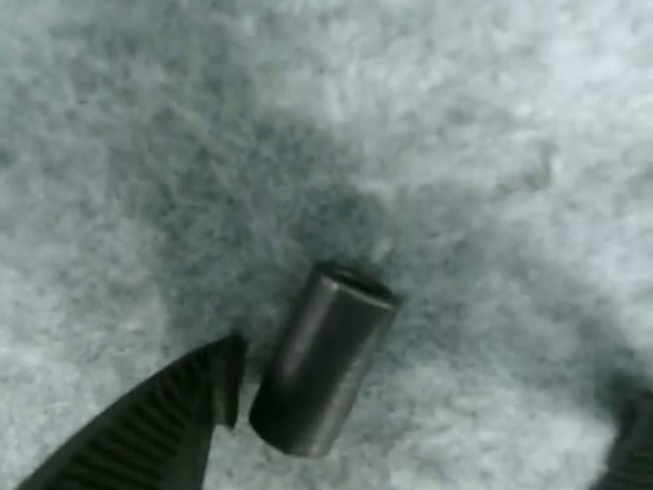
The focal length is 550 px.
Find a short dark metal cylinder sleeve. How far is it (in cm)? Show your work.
Position in the image: (325, 358)
Edges: (278, 449), (361, 274)
Size in the image = √((361 - 278)² + (449 - 274)²) = 194 px
Physical size ≈ 3.7 cm
Depth = focal length × physical size / size in the image = 550 × 3.7 / 194 = 10.5 cm
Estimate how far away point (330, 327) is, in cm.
10.2
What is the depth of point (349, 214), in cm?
10.7
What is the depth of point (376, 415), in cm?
11.5
